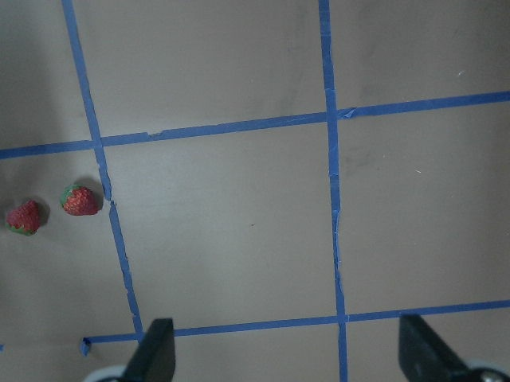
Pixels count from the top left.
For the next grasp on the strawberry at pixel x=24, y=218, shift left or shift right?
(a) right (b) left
(b)
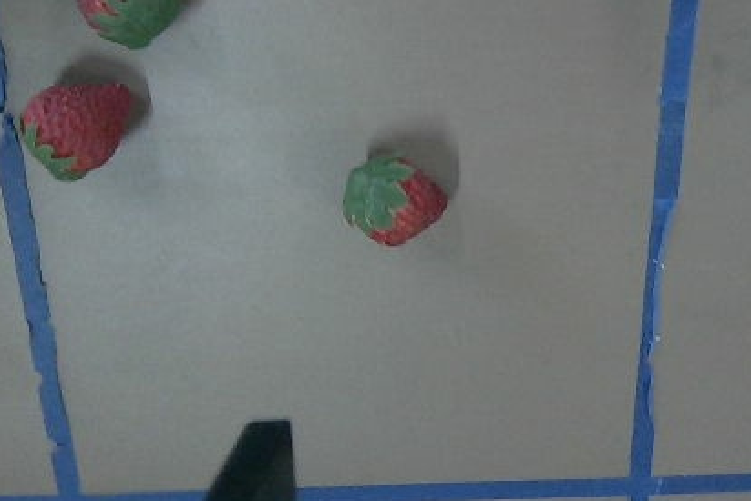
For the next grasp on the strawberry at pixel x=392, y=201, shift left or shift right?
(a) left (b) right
(a)
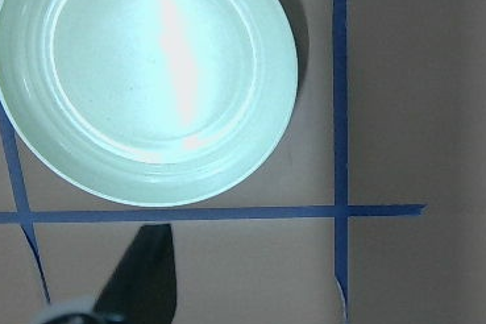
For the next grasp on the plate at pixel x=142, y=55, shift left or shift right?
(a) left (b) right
(a)
